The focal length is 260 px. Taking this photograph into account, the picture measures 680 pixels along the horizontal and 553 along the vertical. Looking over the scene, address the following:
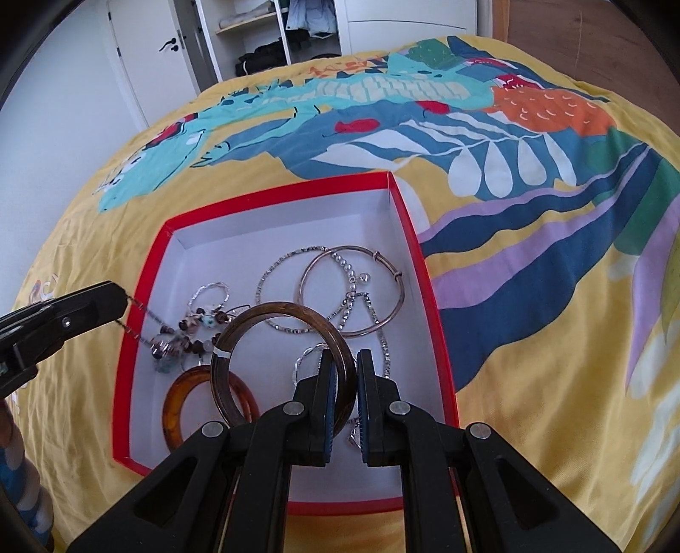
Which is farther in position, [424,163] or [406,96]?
[406,96]

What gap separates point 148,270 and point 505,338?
0.869ft

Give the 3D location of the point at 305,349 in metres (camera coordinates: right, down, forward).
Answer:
(-0.025, 0.036, 0.157)

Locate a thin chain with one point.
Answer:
(168, 346)

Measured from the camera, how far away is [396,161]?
0.778ft

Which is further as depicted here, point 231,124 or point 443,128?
point 231,124

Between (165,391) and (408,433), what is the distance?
17.4cm

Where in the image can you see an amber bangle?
(178,403)

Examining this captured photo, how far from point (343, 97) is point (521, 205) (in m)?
0.38

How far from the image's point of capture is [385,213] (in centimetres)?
19.8

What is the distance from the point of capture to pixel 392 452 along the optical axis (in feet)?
0.21

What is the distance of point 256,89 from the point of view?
557 mm

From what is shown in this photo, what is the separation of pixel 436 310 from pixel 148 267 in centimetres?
21.5

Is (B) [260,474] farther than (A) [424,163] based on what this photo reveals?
No

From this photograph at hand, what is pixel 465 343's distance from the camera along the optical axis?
0.463ft

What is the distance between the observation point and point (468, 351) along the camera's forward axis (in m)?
0.14

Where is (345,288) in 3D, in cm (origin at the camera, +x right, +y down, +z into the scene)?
(0.0, -0.2, 17.5)

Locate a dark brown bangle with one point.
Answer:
[272,310]

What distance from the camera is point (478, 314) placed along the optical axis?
148mm

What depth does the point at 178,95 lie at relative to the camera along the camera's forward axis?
1.16m
